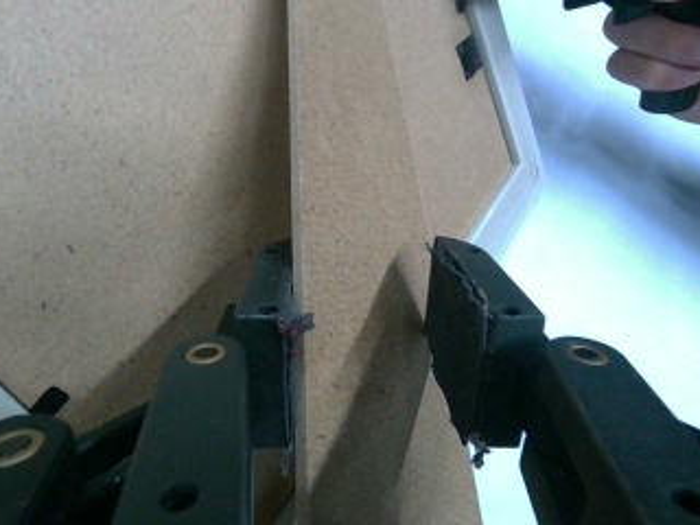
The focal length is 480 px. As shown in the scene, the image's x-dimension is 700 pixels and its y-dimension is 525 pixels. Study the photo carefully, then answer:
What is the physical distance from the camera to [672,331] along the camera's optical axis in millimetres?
255

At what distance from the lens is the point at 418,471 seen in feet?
0.29

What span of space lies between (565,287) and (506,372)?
0.19 meters

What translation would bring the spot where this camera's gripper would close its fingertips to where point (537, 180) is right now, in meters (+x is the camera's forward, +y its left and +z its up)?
(0.155, -0.100, 0.053)

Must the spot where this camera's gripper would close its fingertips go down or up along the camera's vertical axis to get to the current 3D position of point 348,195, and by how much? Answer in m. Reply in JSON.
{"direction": "up", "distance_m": 0.021}

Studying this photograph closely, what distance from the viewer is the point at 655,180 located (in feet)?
1.05

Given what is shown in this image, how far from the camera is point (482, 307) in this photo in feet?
0.25

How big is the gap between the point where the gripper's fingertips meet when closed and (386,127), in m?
0.04

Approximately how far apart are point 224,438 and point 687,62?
0.859 feet

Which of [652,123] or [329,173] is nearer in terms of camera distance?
[329,173]

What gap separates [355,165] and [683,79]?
8.14 inches

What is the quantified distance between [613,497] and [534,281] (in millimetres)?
199

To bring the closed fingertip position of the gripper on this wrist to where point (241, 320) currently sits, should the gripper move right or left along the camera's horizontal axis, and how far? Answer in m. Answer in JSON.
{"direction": "left", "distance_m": 0.020}

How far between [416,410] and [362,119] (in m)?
0.07

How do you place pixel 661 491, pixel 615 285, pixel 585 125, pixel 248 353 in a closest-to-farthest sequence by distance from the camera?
pixel 661 491, pixel 248 353, pixel 615 285, pixel 585 125

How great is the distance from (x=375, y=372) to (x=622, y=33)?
224 mm

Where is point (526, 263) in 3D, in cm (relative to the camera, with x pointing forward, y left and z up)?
(23.9, -8.7, -0.1)

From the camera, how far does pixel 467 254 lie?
95 mm

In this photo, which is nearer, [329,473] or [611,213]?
[329,473]

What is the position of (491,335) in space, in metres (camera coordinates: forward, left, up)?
(0.073, -0.021, -0.011)

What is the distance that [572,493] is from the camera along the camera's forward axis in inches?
2.43

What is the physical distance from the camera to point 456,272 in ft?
0.29

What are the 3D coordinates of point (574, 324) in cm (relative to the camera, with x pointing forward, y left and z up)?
(23.2, -10.6, -3.0)

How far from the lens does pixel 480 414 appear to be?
0.08 m

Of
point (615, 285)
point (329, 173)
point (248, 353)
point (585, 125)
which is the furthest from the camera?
point (585, 125)

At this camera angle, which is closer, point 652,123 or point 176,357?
point 176,357

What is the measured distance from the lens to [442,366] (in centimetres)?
9.0
